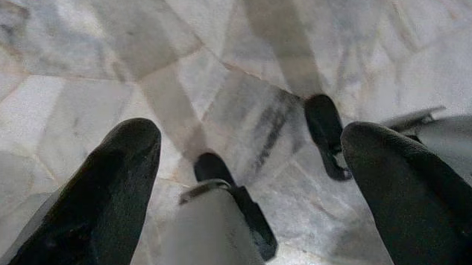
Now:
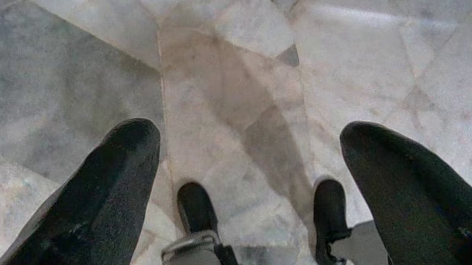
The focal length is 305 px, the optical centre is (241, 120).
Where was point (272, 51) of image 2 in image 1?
out of view
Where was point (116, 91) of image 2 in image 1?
out of view
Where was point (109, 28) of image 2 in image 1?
out of view
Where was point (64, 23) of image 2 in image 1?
out of view
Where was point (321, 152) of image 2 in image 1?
[386, 33]
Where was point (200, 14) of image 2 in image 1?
out of view
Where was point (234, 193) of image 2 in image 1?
[290, 36]
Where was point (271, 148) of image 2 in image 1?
[341, 8]
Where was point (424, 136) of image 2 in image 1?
out of view
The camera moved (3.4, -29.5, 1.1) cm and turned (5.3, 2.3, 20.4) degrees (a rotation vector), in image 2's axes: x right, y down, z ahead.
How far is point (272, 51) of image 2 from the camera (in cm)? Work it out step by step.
In image 1: out of view, so can't triangulate
Depth by eye ≈ 69.0 cm
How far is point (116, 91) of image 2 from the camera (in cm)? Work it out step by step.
In image 1: out of view, so can't triangulate
Depth by eye ≈ 64.1 cm
